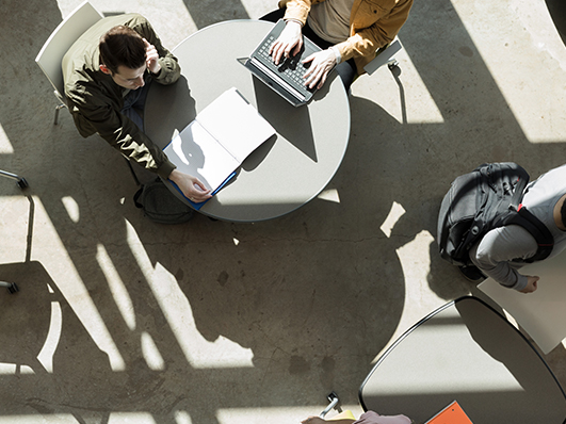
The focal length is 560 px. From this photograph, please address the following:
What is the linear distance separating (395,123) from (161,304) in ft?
6.09

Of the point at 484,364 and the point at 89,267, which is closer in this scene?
the point at 484,364

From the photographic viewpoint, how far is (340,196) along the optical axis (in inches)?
138

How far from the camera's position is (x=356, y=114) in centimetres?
361

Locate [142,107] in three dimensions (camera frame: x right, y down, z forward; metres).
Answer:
(-0.70, -0.52, 2.72)

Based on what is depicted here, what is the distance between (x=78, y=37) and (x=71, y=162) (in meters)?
1.00

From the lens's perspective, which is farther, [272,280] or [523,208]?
[272,280]

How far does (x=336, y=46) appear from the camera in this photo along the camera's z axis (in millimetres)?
2781

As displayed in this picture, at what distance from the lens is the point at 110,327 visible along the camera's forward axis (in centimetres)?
324

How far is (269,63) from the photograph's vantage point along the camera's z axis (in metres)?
2.65

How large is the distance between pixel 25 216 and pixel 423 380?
7.98 ft

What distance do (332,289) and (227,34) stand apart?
1.60 metres

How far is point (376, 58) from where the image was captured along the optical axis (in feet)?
9.64

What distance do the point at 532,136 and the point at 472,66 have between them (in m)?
0.59

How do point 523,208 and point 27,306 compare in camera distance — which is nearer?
point 523,208

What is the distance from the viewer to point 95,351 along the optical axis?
10.5 feet

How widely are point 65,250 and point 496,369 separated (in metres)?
2.42

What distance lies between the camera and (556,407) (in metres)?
2.64

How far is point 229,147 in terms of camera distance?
2.62m

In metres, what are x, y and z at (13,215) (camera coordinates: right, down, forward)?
(-1.64, 0.02, 3.31)

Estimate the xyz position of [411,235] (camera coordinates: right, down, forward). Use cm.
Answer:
(79, 14, 350)
